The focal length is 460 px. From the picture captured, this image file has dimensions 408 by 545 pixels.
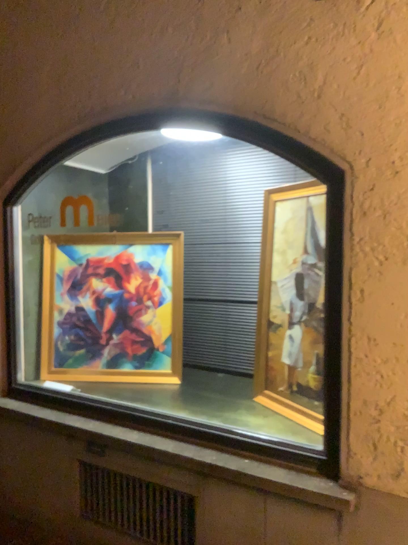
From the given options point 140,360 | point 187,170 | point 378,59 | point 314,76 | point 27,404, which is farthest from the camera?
point 187,170

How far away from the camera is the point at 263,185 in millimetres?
2750

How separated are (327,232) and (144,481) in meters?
1.40

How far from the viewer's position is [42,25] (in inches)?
92.1

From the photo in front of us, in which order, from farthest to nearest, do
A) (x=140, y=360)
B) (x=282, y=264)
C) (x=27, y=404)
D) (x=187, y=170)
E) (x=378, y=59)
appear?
(x=187, y=170)
(x=140, y=360)
(x=27, y=404)
(x=282, y=264)
(x=378, y=59)

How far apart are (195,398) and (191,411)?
0.27m

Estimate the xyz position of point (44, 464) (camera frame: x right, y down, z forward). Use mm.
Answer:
(-842, 1048, 2438)

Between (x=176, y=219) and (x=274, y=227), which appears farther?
(x=176, y=219)

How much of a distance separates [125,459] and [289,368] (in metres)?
0.89

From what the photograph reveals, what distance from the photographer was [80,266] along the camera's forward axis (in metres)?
2.87

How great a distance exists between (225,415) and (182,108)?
138 cm

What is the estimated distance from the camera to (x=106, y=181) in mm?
3350

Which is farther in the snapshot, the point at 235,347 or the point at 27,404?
the point at 235,347

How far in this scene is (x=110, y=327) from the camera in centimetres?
284

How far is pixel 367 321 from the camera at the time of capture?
1577 mm

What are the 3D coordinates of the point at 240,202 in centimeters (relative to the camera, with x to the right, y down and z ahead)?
(23, -40, 286)

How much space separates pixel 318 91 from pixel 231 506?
5.40ft

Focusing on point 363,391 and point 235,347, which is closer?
point 363,391

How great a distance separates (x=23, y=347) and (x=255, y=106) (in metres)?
1.90

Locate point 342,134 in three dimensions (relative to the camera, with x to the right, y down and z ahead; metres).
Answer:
(0.48, -0.46, 1.60)

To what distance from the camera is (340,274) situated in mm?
1624

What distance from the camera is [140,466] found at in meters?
2.11

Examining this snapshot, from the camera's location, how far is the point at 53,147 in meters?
2.33
